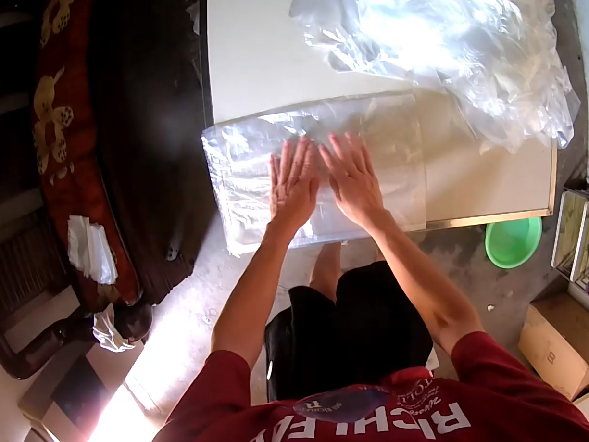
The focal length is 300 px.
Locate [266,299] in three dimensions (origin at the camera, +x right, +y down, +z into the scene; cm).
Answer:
(-4.5, 11.9, 44.2)

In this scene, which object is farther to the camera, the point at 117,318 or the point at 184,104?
the point at 184,104

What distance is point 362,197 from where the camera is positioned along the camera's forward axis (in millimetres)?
518

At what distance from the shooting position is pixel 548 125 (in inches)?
17.43

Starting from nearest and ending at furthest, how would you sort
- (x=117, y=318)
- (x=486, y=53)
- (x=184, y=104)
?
(x=486, y=53)
(x=117, y=318)
(x=184, y=104)

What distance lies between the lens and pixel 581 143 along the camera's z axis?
883 mm

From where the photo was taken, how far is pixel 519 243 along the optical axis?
3.462 ft

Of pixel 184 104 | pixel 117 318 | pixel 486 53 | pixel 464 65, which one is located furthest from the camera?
pixel 184 104

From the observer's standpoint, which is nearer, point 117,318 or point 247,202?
point 247,202

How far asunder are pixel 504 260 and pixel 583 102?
94.3cm

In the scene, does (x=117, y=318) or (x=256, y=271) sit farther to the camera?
(x=117, y=318)

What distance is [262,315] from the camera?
42.4cm

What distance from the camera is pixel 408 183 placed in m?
0.579

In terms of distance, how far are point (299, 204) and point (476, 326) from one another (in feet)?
1.209

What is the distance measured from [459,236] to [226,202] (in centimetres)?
100.0

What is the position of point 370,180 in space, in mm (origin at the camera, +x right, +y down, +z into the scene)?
(138, -77, 528)

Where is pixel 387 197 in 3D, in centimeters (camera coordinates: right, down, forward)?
(19.3, -5.0, 59.2)

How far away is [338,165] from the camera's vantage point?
0.545 metres

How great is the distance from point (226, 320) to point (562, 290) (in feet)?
5.364

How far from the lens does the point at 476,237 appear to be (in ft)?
3.738

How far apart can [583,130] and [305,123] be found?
4.669ft

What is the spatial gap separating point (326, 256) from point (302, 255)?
13.18 inches

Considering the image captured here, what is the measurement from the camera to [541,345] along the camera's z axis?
1020 mm
